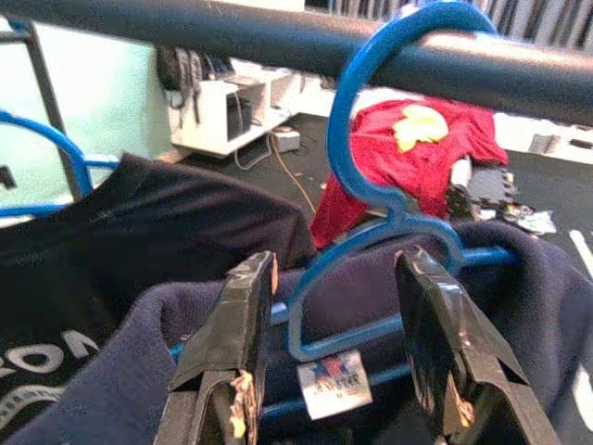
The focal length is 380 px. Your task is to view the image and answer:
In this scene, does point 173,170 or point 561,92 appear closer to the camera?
point 561,92

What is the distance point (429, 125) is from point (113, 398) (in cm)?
123.5

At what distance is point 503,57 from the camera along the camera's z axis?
9.4cm

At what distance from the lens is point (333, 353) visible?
0.182 m

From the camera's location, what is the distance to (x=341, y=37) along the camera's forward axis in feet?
0.336

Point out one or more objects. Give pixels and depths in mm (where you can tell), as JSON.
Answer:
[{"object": "small white neck label", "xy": [334, 386], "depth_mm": 185}, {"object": "hanger", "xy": [390, 232]}]

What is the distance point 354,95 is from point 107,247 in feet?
0.641

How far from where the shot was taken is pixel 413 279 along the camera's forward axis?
90 millimetres

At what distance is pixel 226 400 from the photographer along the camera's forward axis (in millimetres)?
64

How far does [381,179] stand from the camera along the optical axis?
1086 mm

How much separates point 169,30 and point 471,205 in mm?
1006

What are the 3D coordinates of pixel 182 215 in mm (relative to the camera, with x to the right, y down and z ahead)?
(-73, -2, 240)

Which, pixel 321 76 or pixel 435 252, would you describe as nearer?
pixel 321 76

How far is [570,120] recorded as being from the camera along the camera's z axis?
9.6cm

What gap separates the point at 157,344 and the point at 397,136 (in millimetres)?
1158

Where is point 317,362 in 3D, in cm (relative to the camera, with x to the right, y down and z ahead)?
(1.0, 7.1, 18.4)

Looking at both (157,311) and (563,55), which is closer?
(563,55)

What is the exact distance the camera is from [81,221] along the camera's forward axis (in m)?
0.226
